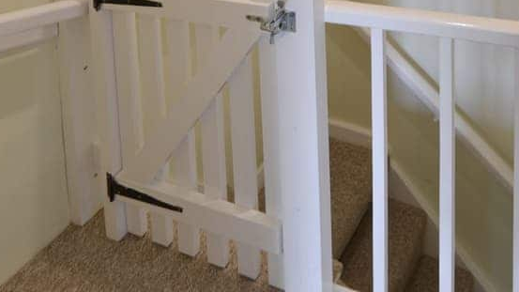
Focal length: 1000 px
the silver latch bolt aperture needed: 0.12 m.
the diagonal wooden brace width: 0.07 m.
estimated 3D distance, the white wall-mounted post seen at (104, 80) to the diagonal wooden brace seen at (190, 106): 0.29 m.
